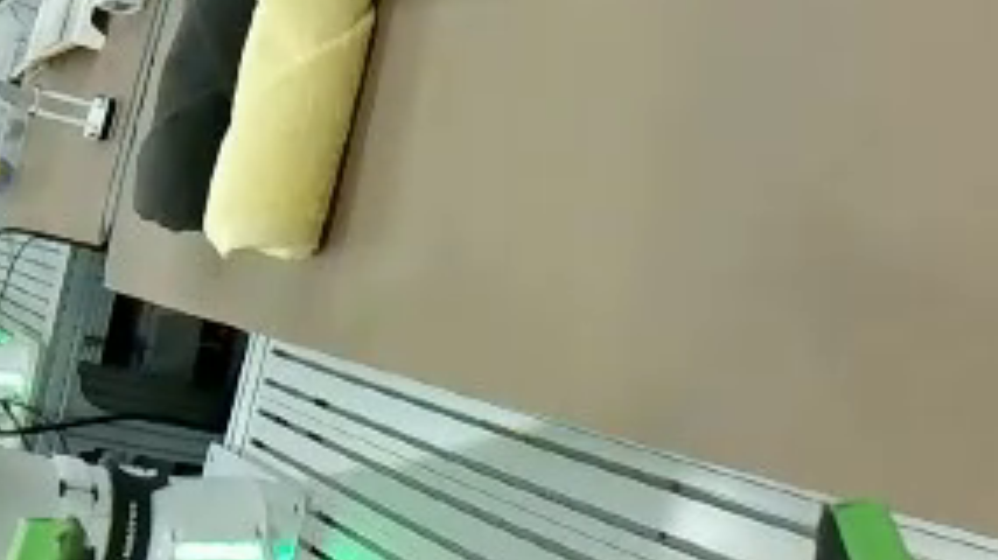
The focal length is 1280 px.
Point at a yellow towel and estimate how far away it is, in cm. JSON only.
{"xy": [278, 159], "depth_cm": 77.9}
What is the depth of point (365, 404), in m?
1.011
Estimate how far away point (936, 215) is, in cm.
40.7
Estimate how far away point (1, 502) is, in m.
0.958
